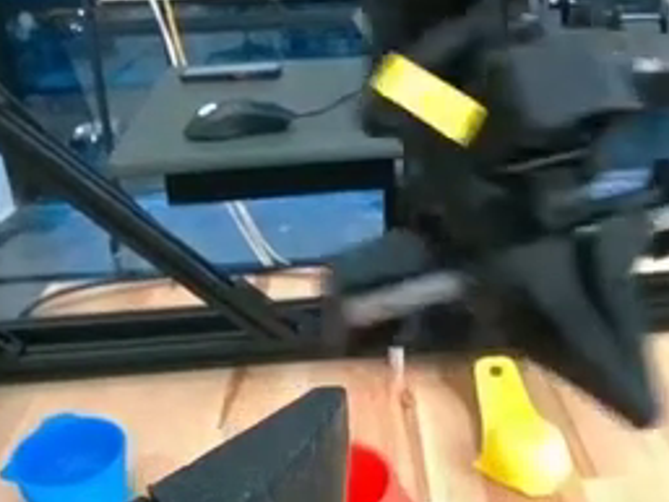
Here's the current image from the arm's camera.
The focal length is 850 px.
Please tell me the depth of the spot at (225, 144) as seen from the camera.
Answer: 100.1 cm
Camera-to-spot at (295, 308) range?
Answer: 67.3 cm
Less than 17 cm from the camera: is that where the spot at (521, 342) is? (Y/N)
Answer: N
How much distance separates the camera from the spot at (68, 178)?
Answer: 61.2 cm
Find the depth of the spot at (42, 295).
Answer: 79.6 cm
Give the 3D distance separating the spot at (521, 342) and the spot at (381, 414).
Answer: 25.5 cm
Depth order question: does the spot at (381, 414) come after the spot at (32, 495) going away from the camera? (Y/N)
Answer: Y
